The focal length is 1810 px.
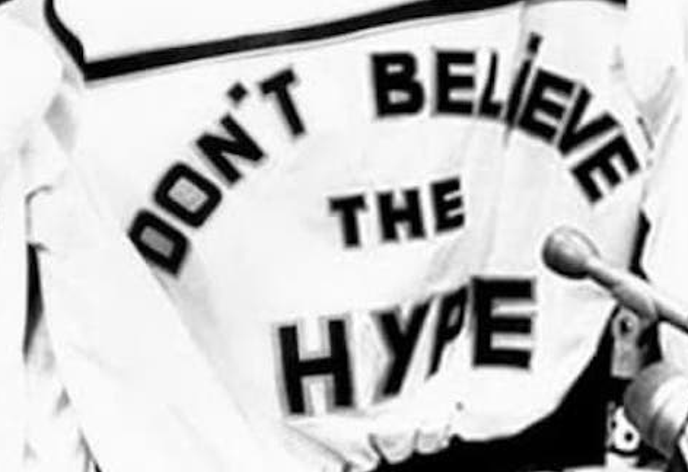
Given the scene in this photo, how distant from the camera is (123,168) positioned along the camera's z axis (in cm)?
215

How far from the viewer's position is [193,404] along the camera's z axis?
219 centimetres

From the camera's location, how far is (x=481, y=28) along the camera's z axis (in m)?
2.26

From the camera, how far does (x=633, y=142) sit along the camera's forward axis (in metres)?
2.30

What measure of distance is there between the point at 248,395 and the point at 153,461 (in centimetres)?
14

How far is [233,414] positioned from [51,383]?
0.23 metres

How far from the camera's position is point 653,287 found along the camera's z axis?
2.21 metres

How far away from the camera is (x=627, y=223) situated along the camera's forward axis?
2301mm

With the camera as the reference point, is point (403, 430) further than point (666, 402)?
Yes

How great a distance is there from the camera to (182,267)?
7.18 feet

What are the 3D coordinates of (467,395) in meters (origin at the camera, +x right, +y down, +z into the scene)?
(0.15, 0.20, 2.29)

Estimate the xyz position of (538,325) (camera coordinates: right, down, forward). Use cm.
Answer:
(24, 11, 229)

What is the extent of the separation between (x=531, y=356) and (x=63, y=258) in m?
0.60

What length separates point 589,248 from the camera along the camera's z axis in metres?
2.14

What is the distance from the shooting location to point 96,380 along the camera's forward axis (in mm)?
2157

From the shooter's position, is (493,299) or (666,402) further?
(493,299)

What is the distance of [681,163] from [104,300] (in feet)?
2.44

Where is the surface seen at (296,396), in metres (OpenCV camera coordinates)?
(-0.06, 0.20, 2.24)

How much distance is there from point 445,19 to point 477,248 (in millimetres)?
288

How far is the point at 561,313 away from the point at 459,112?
0.28 meters
